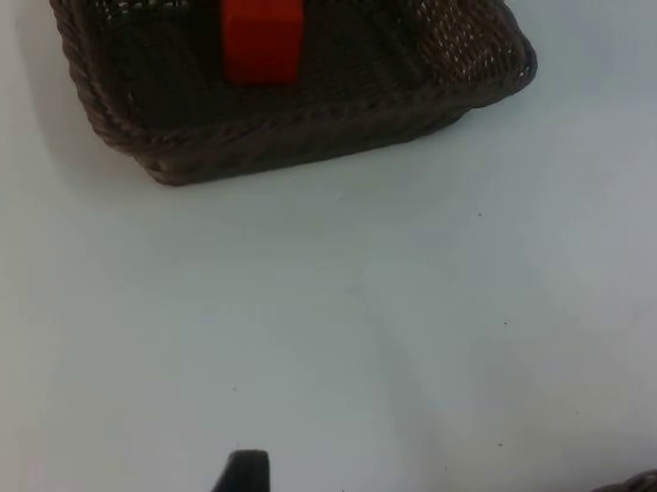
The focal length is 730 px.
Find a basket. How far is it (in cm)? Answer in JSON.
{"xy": [311, 125], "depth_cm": 43.2}
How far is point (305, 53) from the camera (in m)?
0.54
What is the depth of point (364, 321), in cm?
45.1
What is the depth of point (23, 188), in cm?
46.6
